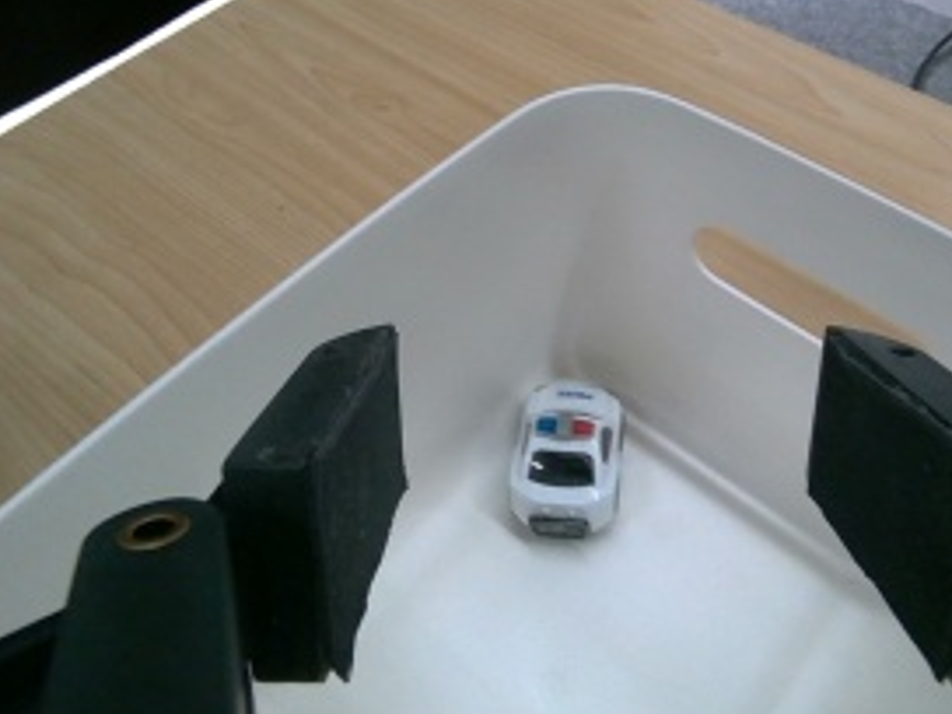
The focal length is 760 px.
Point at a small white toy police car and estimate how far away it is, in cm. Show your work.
Position in the image: (565, 470)
Opposite edges: (567, 383), (567, 537)
Apparent span = 537 - 383 = 154 px
True span ≈ 5.9 cm
Depth = focal length · true span / apparent span = 760 · 5.9 / 154 = 29.1 cm
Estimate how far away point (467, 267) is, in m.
0.23
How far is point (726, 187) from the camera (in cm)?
22.1
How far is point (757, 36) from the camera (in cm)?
46.6
